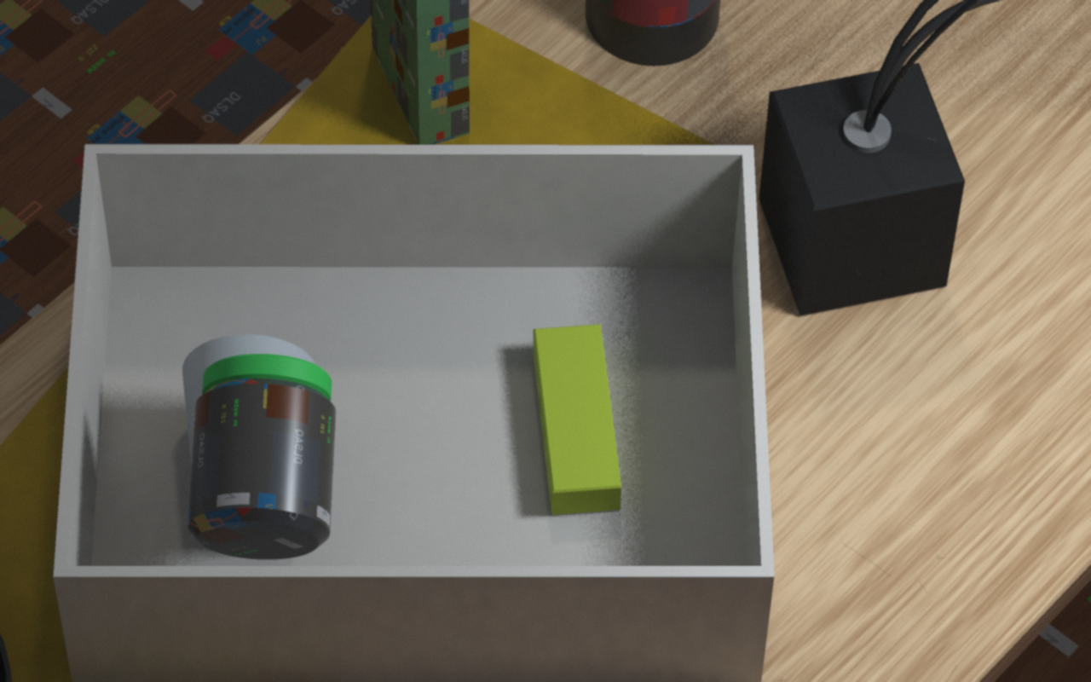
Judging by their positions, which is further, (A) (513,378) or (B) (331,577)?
(A) (513,378)

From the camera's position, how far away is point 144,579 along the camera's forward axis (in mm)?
2143

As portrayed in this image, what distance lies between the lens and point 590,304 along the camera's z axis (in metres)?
2.390

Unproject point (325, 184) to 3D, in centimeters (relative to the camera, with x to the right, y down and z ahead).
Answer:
(-13.3, -9.4, 233.2)

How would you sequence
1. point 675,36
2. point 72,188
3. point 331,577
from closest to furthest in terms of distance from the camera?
point 331,577 < point 675,36 < point 72,188

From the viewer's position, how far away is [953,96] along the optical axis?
98.06 inches

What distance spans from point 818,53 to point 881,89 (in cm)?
20.3

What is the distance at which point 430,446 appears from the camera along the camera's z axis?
2.330 metres

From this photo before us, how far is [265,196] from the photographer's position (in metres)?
2.341

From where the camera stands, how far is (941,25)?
2224mm

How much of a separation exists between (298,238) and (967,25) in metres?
0.475

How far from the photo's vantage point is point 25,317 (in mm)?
3465

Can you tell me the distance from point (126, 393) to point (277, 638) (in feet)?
0.747

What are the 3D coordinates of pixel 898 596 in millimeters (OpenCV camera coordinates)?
(209, 151, 2281)

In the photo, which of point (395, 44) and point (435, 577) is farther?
point (395, 44)

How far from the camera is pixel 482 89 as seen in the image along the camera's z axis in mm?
2487

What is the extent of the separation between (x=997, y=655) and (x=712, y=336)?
27.4cm
